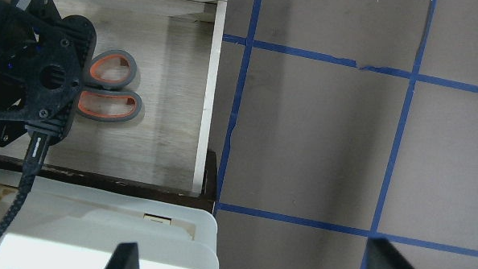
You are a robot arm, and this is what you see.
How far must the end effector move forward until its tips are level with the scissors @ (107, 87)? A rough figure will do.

about 10 in

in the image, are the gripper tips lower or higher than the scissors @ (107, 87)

lower

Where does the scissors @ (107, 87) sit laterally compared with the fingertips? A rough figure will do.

left 5 in

